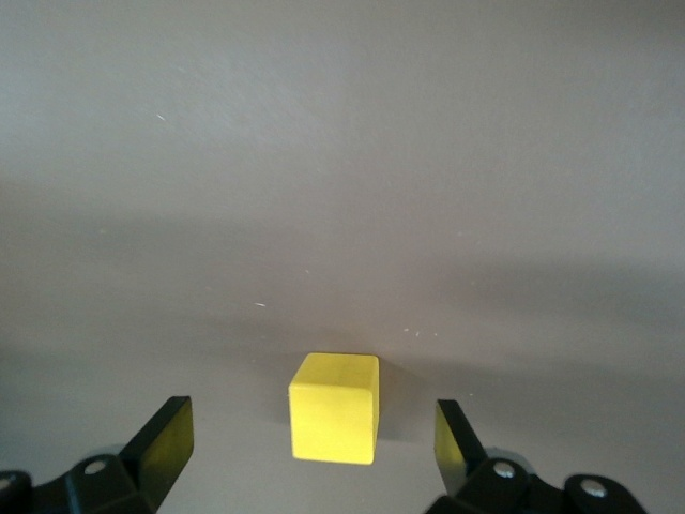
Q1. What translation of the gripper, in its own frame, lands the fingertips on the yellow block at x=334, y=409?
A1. 0.5cm to the right, then 3.6cm down, then 7.2cm forward

